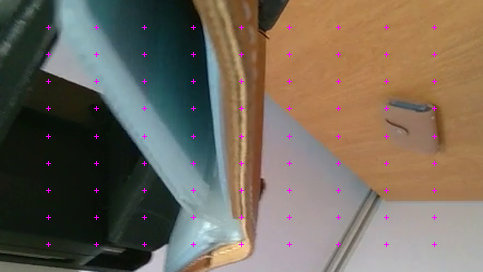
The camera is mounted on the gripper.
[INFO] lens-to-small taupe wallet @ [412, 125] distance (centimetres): 64.7
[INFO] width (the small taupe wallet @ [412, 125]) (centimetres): 8.1
